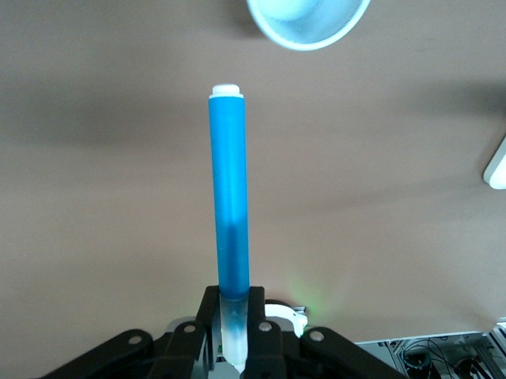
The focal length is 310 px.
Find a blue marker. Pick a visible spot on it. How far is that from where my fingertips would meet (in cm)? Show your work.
Where the fingertips would meet: at (234, 302), depth ≈ 16.4 cm
Blue marker: at (227, 120), depth ≈ 12.0 cm
Forward = object depth - fingertip depth = 12.0 - 16.4 = -4.4 cm
Right of the fingertips ≈ 0.0 cm
Down from the fingertips ≈ -8.7 cm
Distance = sqrt(forward^2 + right^2 + down^2) = sqrt((-4.4)^2 + 0.0^2 + (-8.7)^2) = 9.7 cm
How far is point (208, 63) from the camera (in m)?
0.324
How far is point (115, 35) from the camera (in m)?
0.298
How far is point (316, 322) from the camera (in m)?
0.709
